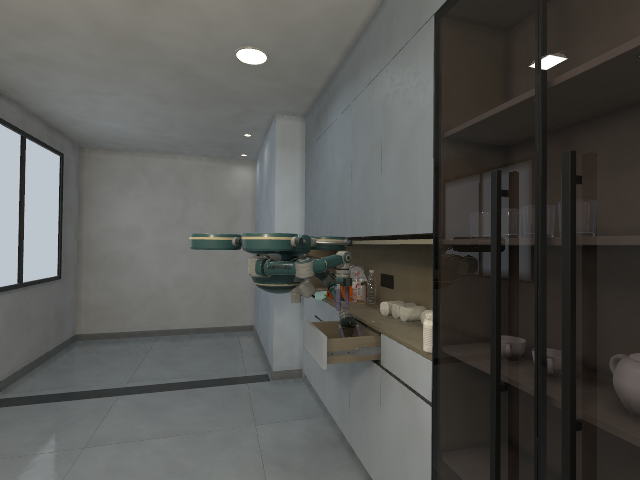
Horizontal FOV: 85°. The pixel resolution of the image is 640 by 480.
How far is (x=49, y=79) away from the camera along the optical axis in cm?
253.0

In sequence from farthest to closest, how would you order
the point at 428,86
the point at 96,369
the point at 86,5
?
1. the point at 96,369
2. the point at 86,5
3. the point at 428,86

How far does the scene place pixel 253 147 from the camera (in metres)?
4.255

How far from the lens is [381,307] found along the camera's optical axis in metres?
1.977

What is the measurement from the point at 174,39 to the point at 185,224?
2.959 meters

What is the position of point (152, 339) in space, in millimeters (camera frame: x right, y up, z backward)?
(-2111, -1254, -4376)

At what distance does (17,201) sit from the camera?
9.892 ft

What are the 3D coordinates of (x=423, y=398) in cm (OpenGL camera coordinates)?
(39.3, -60.1, -131.7)

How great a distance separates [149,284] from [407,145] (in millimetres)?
4139

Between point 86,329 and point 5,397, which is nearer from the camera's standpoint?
point 5,397

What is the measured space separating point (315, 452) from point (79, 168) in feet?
14.131

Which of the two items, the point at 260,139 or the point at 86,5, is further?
the point at 260,139

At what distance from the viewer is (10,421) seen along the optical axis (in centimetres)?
234.6

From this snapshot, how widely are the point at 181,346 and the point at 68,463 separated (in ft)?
7.216

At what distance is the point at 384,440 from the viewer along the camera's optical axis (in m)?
1.596

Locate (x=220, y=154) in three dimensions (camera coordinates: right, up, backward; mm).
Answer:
(-1320, 1134, -4605)

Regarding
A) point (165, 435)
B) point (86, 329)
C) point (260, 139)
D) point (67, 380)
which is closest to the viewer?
point (165, 435)

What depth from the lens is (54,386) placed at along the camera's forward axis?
9.585 feet

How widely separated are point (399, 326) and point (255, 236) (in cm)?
84.3

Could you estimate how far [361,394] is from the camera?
1861 mm

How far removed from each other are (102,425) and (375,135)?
2525 millimetres

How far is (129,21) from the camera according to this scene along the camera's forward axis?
185.7cm

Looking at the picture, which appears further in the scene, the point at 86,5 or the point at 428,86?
the point at 86,5
